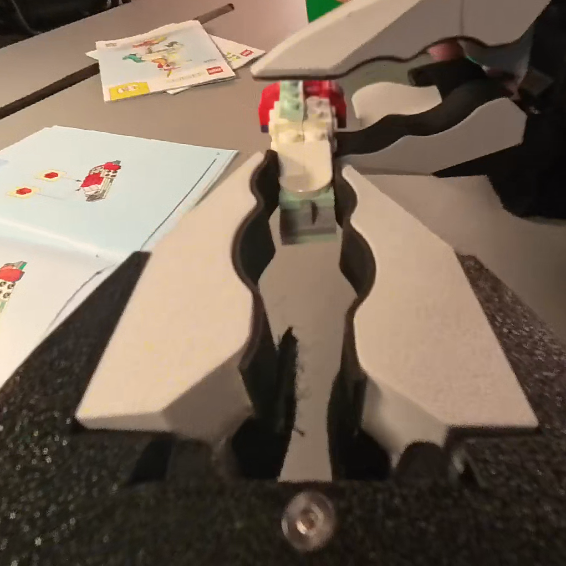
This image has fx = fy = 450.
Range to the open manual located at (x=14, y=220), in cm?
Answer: The open manual located at (x=14, y=220) sits about 28.1 centimeters away.
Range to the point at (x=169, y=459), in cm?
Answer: The point at (x=169, y=459) sits about 6.9 centimeters away.
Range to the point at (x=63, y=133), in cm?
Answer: The point at (x=63, y=133) sits about 36.3 centimeters away.
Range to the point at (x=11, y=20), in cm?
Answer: The point at (x=11, y=20) sits about 174.1 centimeters away.
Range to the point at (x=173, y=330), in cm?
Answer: The point at (x=173, y=330) sits about 8.1 centimeters away.
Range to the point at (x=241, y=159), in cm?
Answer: The point at (x=241, y=159) sits about 32.4 centimeters away.
